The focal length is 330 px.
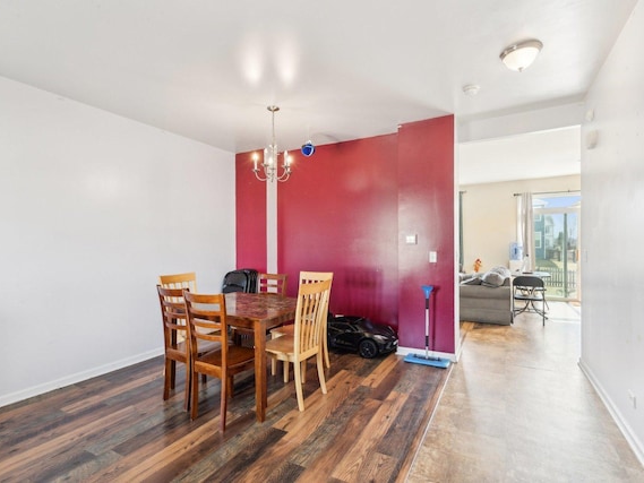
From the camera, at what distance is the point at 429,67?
8.18 ft

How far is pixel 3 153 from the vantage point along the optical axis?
2761mm

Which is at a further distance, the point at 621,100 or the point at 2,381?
the point at 2,381

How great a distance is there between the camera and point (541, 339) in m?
4.11

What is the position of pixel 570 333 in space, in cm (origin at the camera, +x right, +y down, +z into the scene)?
(349, 128, 441)

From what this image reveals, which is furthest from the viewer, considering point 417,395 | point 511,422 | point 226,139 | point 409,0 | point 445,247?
point 226,139

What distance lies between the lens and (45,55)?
96.6 inches

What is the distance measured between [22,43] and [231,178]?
2810mm

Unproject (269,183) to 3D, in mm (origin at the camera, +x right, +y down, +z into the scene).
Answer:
(-758, -851, 4832)

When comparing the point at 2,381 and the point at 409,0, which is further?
the point at 2,381

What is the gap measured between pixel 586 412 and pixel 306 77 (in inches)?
133

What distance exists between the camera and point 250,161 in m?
4.97

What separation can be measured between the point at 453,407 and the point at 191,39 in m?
3.25

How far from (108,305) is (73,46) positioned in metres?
2.33

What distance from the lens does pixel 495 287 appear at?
16.2 ft

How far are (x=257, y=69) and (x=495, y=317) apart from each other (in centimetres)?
470

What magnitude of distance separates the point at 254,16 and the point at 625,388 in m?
3.35

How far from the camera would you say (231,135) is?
415cm

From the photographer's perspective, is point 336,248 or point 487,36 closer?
point 487,36

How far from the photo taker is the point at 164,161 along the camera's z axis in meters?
4.00

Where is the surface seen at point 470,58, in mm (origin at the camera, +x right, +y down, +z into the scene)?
(1096, -1353, 2353)

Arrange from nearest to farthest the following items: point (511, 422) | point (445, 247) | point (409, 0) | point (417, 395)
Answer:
point (409, 0)
point (511, 422)
point (417, 395)
point (445, 247)

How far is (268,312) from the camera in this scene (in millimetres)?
2533
